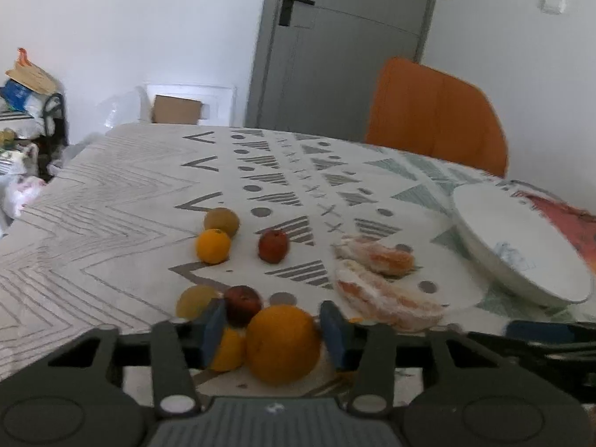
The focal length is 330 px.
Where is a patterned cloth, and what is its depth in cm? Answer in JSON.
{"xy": [102, 223], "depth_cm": 24.4}
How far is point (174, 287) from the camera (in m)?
0.206
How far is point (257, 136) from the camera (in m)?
0.453
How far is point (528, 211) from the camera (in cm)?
34.9
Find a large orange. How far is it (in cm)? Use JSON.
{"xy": [281, 344], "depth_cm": 13.9}
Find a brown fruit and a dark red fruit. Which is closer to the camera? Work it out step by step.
Brown fruit: pixel (222, 221), depth ~ 24.6 cm
Dark red fruit: pixel (243, 303), depth ~ 18.8 cm
Depths: 18.8 < 24.6
Answer: dark red fruit
